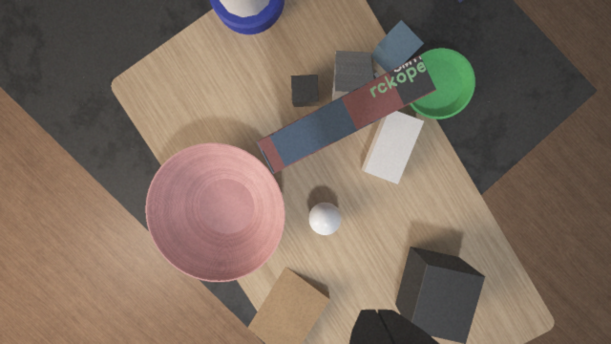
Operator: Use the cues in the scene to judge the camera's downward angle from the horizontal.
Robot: 85 deg
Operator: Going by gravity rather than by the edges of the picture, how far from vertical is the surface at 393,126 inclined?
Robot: 90 deg
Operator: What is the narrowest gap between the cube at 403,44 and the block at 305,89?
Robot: 7 cm
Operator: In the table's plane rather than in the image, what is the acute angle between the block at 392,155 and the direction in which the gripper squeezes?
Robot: 69 deg
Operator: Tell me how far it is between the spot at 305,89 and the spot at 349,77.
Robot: 5 cm
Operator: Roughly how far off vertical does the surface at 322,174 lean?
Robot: 90 deg
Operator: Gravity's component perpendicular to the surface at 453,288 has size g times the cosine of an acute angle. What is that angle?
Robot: 0 deg
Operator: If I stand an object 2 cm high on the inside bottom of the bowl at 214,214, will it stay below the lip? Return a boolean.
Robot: true
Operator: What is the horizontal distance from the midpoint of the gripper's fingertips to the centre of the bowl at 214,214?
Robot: 14 cm
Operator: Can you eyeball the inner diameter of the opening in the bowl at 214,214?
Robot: 16 cm
